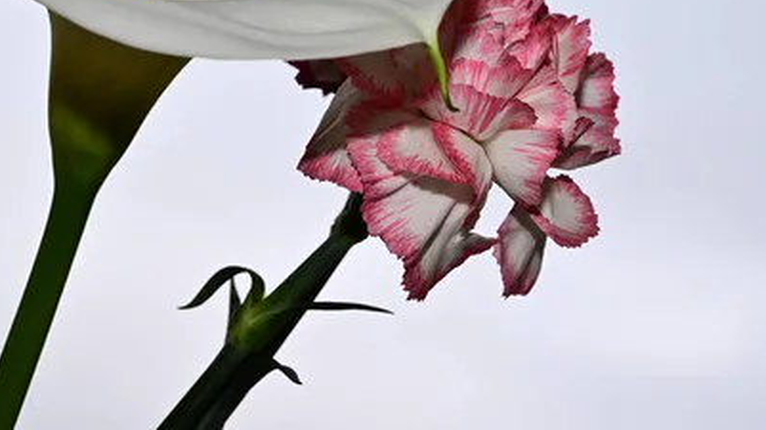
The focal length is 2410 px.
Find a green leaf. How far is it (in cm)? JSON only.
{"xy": [222, 281], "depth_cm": 47.9}
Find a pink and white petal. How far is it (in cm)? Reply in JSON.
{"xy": [417, 220], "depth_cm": 46.0}
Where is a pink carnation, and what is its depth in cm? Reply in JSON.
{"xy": [472, 144], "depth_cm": 46.6}
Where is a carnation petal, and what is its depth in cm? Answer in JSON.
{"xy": [518, 253], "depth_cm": 48.7}
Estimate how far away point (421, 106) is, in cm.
46.3
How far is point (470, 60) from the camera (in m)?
0.46
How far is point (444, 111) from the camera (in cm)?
46.3
